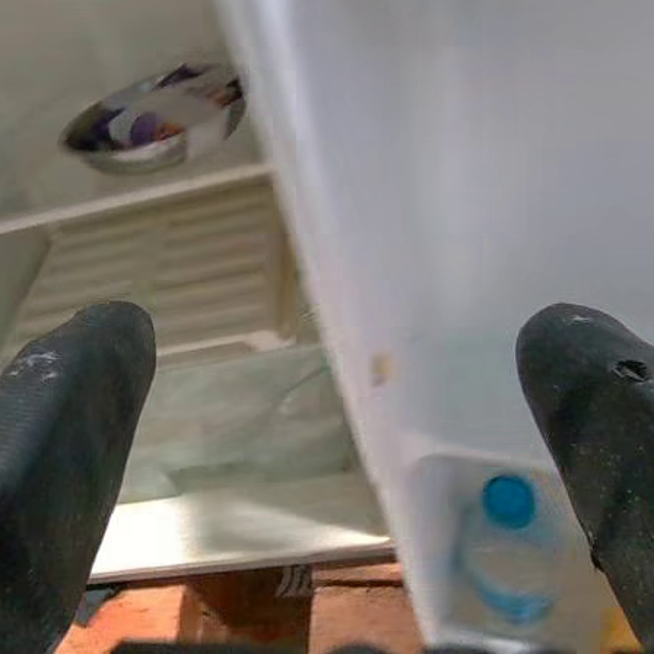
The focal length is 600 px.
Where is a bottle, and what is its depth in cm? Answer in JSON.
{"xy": [511, 543], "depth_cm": 35.9}
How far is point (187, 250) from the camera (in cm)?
61.1
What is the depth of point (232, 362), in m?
0.519
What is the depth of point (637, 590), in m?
0.072
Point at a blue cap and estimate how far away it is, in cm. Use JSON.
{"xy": [508, 501], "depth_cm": 34.1}
